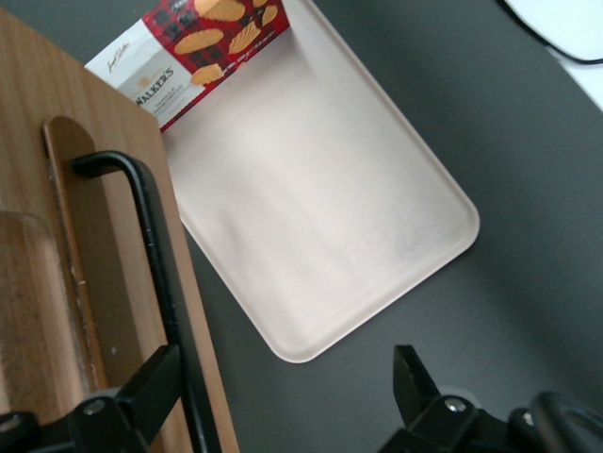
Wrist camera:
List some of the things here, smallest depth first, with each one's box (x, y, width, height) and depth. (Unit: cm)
wooden cabinet: [0, 9, 238, 443], 14.5 cm
red shortbread box: [86, 0, 203, 130], 34.9 cm
white rectangular tray: [164, 0, 315, 362], 40.9 cm

